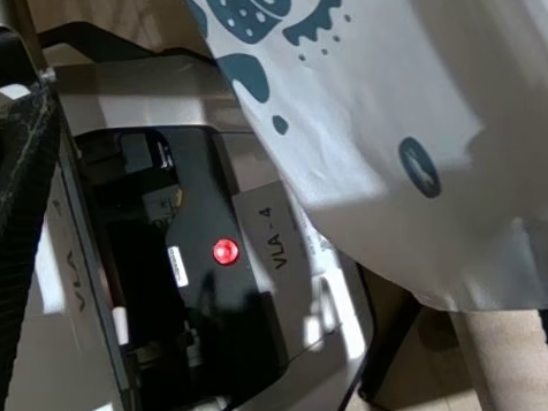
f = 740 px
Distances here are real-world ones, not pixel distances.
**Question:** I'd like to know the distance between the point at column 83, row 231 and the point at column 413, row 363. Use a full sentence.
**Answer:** The distance from the point at column 83, row 231 to the point at column 413, row 363 is 65.3 centimetres.

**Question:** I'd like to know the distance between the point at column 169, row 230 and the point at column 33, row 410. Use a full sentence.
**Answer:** The distance from the point at column 169, row 230 to the point at column 33, row 410 is 50.2 centimetres.

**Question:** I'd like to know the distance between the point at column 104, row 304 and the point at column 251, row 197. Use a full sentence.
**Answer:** The distance from the point at column 104, row 304 to the point at column 251, row 197 is 36.3 centimetres.

